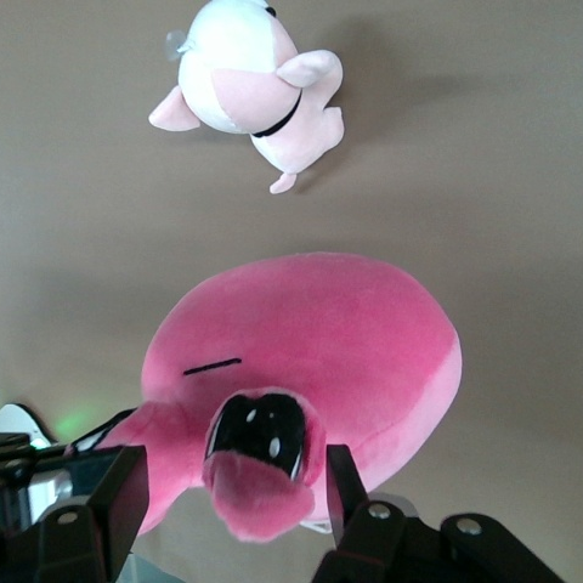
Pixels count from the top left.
Prompt: How much farther forward along the tool axis is the toy at x=245, y=81 than the fingertips?
A: 13.5 cm
B: 23.7 cm
Response: B

Prompt: From the camera's perspective on the wrist, up or down to point at the toy at x=245, y=81?
A: down
B: up
Response: B

